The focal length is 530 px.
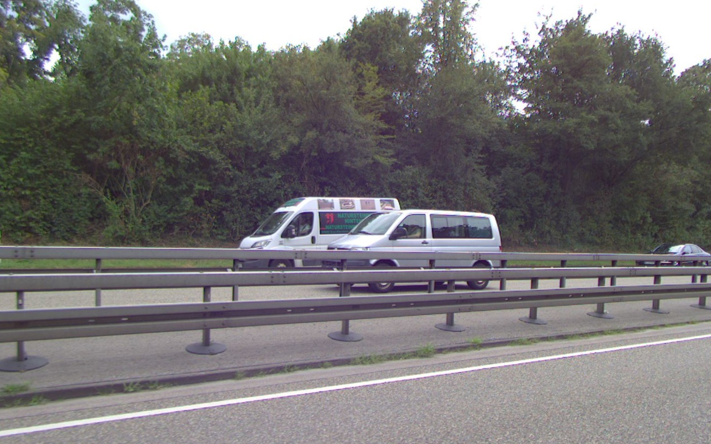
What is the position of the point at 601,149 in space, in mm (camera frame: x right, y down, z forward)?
(18410, -5186, 40047)

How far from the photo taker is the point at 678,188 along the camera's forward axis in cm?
4825

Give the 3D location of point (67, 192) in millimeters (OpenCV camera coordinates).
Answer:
(-11318, -1120, 20663)

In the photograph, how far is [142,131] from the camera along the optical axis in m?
22.2

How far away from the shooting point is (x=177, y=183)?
22651 millimetres

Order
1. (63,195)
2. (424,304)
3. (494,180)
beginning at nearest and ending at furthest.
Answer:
(424,304), (63,195), (494,180)

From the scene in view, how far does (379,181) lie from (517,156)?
13442 mm

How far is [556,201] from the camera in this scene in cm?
3773

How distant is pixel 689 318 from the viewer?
35.6 feet

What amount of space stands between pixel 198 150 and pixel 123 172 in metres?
4.15

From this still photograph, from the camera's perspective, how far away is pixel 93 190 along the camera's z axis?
2130 centimetres

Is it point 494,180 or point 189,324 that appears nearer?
point 189,324

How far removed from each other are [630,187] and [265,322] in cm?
4791

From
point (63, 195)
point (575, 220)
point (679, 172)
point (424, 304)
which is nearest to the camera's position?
point (424, 304)

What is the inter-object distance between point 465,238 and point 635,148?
31635 millimetres

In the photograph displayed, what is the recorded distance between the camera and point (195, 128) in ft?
76.6

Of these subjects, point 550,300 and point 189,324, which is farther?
point 550,300

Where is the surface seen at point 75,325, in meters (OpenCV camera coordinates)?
(-2.98, 1.07, 5.55)

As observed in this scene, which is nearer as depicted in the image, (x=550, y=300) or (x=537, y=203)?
(x=550, y=300)

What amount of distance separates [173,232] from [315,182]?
7.22 metres

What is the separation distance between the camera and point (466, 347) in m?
7.35

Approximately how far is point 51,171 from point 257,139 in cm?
844

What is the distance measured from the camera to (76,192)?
21.0 metres
